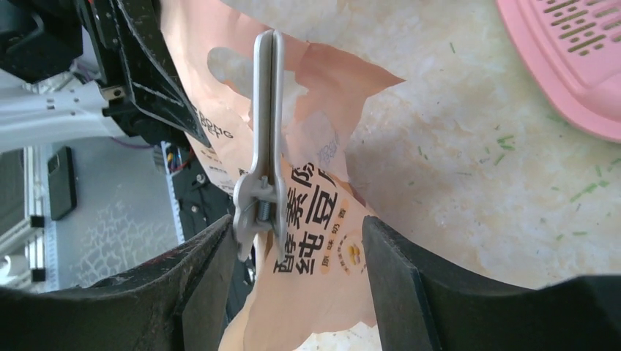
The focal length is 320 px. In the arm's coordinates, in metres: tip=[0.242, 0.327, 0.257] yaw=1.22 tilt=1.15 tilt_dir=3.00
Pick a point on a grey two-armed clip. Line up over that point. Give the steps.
Grey two-armed clip: at (259, 194)
Spot straight below the gripper: (395, 239)
Gap right in the image ≈ -0.014 m
Gap up in the image ≈ 0.011 m
Image right, in the arm's axes = (cos(yaw), sin(yaw)) = (cos(1.22), sin(1.22)) = (0.344, 0.939)
Image up, in the arm's axes = (-sin(yaw), cos(yaw)) = (-0.939, 0.344)
Move = gap right × image right + gap up × image up = -0.014 × (0.344, 0.939) + 0.011 × (-0.939, 0.344) = (-0.015, -0.009) m
Target = tip + move = (0.242, 0.327) + (-0.015, -0.009) = (0.227, 0.318) m
Distance to move = √((-0.015)² + (-0.009)²) = 0.017 m
Lined up before the move (within 0.02 m)? 0.017 < 0.02, so yes
